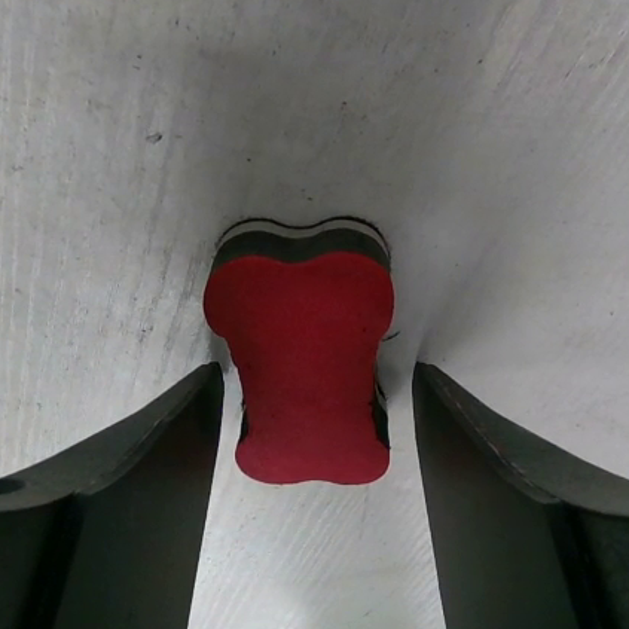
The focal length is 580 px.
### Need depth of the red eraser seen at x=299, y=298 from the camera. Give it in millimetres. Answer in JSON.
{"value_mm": 115}

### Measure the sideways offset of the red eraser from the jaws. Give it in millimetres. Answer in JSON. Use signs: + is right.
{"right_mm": -3}

